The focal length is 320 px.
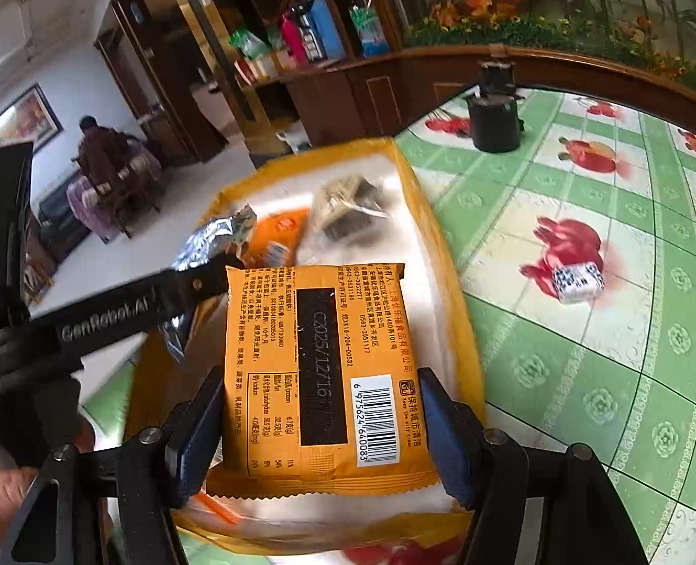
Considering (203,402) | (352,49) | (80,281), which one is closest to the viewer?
(203,402)

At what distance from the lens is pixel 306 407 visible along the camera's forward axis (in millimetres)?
96

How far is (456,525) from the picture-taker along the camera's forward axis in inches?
3.51

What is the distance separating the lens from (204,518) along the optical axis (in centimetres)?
11.7

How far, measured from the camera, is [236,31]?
1.364 metres

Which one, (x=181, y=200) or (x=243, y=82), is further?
(x=181, y=200)

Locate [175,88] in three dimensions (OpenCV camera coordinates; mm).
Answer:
(-1813, -2127, 2647)

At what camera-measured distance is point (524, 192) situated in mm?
248

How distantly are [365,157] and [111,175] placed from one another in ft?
9.568

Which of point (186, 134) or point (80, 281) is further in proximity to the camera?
point (186, 134)

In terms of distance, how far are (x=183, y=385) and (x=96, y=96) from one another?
5028 mm

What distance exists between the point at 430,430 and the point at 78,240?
4.508 meters

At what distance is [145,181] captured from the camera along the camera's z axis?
8.414 ft

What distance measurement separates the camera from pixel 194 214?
7.628 feet

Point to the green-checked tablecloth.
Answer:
(587, 291)

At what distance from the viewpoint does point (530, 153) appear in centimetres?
28.9

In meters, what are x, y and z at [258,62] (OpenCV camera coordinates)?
(-0.466, -1.235, 1.439)

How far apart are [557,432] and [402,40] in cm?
145.2
